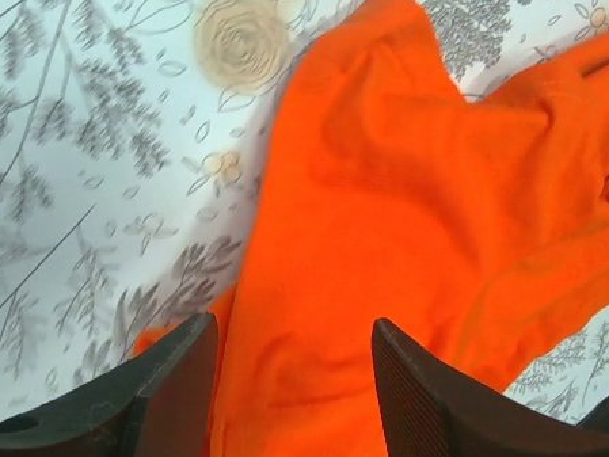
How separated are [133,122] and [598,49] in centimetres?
22.5

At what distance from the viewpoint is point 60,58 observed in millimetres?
204

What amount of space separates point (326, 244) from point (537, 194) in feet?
0.337

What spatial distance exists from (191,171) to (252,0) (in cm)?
7.4

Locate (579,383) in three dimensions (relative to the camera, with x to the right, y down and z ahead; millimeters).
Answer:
(186, 105, 354)

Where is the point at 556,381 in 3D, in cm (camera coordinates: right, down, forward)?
(16.7, 10.1, 34.6)

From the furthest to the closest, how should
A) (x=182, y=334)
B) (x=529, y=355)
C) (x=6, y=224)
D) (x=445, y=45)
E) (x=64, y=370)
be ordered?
(x=529, y=355) → (x=445, y=45) → (x=64, y=370) → (x=6, y=224) → (x=182, y=334)

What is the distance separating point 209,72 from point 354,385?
0.477 feet

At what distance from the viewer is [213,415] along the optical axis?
205 mm

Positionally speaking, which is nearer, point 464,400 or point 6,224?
point 464,400

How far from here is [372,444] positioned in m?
0.235

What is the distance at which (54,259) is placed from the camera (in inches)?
8.75

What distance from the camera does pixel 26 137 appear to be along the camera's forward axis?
0.679 feet

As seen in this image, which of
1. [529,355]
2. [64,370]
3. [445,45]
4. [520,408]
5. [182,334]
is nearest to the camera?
[520,408]

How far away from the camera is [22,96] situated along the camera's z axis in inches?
8.00

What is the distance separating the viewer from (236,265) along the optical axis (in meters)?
0.250

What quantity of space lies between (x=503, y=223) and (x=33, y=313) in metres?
0.218

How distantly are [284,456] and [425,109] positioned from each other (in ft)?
0.523

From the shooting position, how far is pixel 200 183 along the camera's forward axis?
0.770 ft

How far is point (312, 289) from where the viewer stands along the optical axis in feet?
0.746

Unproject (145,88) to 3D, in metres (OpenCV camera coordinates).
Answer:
(-0.064, -0.056, 0.217)

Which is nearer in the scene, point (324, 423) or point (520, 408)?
point (520, 408)

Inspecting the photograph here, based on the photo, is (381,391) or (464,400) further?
(381,391)
